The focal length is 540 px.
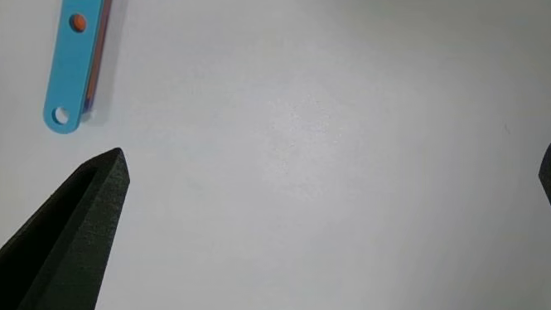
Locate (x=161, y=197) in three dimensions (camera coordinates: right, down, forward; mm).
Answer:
(-65, 25, 310)

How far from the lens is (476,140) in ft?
0.870

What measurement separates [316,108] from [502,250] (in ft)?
0.403

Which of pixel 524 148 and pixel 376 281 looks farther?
pixel 376 281

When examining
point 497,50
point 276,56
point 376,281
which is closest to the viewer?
point 497,50

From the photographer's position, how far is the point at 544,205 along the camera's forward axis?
0.267m

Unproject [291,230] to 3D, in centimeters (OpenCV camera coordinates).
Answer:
(0.9, 4.2, 29.9)

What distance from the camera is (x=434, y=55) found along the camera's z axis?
0.259 m

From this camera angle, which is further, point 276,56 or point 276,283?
point 276,283

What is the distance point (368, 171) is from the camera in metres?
0.281

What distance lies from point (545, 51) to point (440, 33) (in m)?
0.049

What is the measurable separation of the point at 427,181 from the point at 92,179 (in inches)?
7.73

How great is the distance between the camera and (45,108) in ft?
0.963

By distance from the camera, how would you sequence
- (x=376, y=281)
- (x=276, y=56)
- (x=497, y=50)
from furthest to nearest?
(x=376, y=281)
(x=276, y=56)
(x=497, y=50)

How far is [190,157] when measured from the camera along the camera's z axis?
0.299 m

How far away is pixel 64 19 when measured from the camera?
279 millimetres

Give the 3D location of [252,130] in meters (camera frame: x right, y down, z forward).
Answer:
(-0.012, -0.013, 0.288)

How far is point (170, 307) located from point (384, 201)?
14.8cm

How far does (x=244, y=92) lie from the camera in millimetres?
283

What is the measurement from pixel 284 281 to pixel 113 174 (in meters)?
0.201

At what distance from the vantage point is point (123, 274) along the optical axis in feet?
1.082

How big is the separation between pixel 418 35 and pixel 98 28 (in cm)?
16.0
